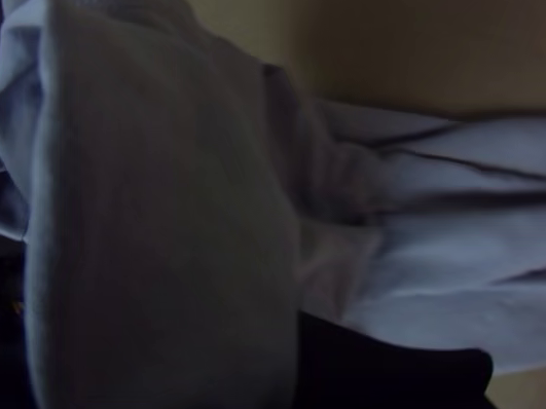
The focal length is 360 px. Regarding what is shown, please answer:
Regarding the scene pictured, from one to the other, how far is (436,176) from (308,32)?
0.136 m

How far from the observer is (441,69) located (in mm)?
221

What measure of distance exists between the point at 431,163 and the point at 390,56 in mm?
93

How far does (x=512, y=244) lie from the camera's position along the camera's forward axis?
167mm

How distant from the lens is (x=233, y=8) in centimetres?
24.6

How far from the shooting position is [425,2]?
221mm

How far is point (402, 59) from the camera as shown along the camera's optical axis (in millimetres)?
225

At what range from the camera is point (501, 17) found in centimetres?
21.3

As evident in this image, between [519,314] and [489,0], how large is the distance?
23.5 centimetres

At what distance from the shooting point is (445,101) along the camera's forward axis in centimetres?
22.1

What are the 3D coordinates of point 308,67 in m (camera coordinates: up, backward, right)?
(0.096, -0.235, 0.027)

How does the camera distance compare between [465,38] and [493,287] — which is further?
[465,38]

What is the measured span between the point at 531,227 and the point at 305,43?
0.194 metres

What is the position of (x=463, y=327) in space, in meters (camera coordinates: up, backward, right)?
(-0.072, -0.182, 0.116)

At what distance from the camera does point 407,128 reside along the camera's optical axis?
0.623 feet

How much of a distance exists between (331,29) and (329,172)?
0.119m

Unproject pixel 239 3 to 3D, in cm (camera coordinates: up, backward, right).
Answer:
(15.7, -24.4, -2.2)

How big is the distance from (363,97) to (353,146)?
0.060 m

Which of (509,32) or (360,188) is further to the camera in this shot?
(509,32)

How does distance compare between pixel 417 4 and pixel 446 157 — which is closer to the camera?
pixel 446 157

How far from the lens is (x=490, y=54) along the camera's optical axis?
0.217 metres
